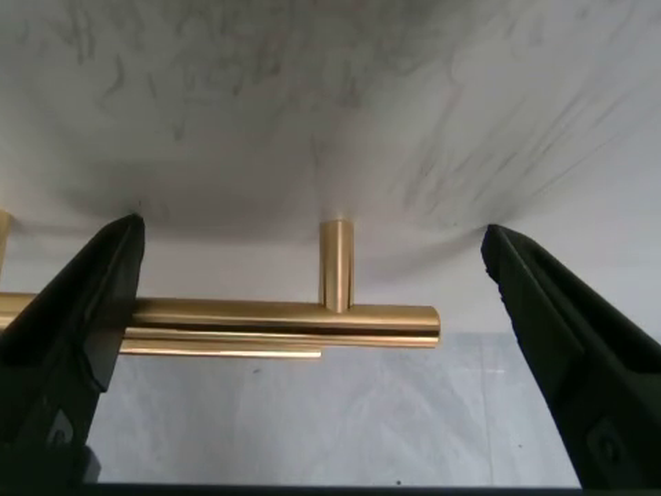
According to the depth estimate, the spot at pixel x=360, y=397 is 526 millimeters from the camera.
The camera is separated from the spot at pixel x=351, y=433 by 517 millimeters.
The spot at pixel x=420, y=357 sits 552 millimeters from the camera.
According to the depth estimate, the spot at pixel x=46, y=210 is 128 millimeters from the camera.
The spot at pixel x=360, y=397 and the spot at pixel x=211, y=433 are 172 millimeters apart.
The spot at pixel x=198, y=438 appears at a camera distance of 483 millimeters.
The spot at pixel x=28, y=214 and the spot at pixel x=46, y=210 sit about 8 millimeters from each other.
